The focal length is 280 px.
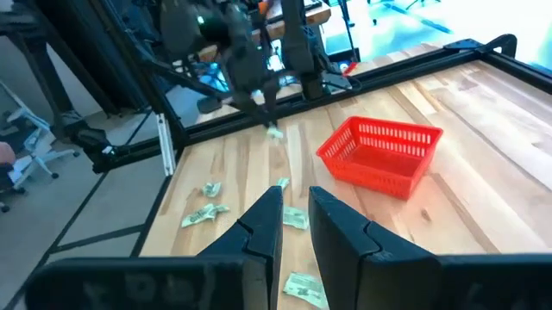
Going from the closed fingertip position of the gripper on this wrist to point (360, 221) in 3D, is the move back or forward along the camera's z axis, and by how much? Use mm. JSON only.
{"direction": "back", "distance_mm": 33}

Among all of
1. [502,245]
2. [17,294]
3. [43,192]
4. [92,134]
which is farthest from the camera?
[43,192]

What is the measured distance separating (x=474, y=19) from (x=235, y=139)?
3288 mm

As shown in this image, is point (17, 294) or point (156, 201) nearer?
point (156, 201)

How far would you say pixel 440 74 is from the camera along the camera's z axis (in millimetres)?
616

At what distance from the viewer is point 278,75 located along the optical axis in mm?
429

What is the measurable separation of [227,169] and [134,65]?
0.993 feet

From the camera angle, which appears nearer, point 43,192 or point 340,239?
point 340,239

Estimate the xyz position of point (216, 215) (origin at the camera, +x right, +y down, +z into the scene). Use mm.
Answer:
(-99, 108, 488)

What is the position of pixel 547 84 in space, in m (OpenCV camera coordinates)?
(0.455, -0.115, 0.464)

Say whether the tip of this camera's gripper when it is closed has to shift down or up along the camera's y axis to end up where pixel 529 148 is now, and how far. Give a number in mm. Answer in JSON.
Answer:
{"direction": "up", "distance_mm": 25}

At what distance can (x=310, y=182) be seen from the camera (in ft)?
1.574

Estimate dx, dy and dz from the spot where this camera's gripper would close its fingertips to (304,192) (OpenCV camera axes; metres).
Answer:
(0.040, 0.046, 0.356)

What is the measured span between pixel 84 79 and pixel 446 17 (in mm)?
4422

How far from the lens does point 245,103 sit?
41.7 centimetres

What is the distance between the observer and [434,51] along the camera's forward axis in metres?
0.670

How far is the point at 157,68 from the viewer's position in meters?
0.624

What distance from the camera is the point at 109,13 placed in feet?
1.772

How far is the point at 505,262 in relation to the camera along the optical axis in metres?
0.036

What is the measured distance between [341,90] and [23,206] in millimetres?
3455

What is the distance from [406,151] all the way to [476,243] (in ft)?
0.559

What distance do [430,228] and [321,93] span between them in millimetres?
408

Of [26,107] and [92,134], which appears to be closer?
[92,134]

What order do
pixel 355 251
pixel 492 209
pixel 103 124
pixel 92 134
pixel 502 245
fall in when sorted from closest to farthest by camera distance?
pixel 355 251 → pixel 502 245 → pixel 492 209 → pixel 92 134 → pixel 103 124

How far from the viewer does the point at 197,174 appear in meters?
0.616

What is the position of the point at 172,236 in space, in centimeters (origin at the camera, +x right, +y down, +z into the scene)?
(-17.6, 14.3, 48.3)

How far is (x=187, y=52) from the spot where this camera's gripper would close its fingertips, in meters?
0.306
